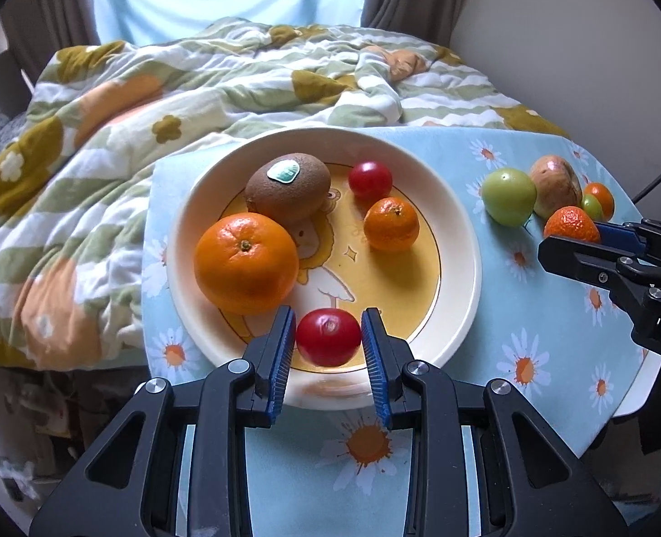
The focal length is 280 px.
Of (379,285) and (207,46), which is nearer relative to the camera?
(379,285)

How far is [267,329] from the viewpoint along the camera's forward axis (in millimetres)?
163

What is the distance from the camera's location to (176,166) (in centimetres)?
21.9

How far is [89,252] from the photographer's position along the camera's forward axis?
13.87 inches

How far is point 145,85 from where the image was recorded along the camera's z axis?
0.462m

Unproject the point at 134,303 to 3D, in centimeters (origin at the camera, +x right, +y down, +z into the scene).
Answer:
(-27.7, 5.6, 32.5)

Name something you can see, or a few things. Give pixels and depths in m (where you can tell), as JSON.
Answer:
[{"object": "small red cherry tomato", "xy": [328, 337], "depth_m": 0.106}, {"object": "small green round fruit", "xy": [590, 206]}, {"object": "cream cartoon plate", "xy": [460, 256], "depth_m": 0.179}, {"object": "rough orange mandarin", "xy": [571, 224]}]

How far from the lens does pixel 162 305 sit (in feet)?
0.541

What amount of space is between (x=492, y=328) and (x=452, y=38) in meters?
1.488

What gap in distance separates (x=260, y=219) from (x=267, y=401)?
0.100 m

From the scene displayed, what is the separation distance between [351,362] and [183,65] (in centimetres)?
79.6

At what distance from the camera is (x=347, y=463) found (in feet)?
0.454

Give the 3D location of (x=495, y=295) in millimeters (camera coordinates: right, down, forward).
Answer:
(133, 24, 197)

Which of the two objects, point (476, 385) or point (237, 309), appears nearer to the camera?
point (476, 385)

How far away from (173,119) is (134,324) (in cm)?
41.3

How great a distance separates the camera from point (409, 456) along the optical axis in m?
0.142

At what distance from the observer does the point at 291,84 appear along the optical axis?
0.526 meters

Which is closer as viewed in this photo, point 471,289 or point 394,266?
point 471,289
